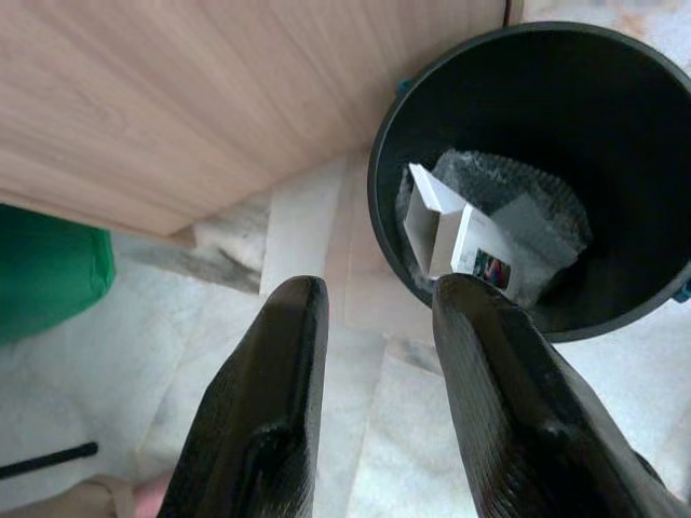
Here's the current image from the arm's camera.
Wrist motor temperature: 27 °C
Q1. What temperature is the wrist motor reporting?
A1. 27 °C

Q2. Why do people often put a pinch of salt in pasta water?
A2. To season the pasta

Q3. So is the spot at pixel (x=59, y=203) further from the camera than 200 millimeters, would you say? Write 1 for yes and 0 for no.
A3. 1

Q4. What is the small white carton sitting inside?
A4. A round black bin

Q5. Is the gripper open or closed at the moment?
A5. The gripper is open, with a clear gap between its two fingers.

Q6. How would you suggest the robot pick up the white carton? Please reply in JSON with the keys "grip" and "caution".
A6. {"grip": "pinch gently across two opposite sides", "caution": "avoid crushing the thin card or knocking the rim on the way out"}

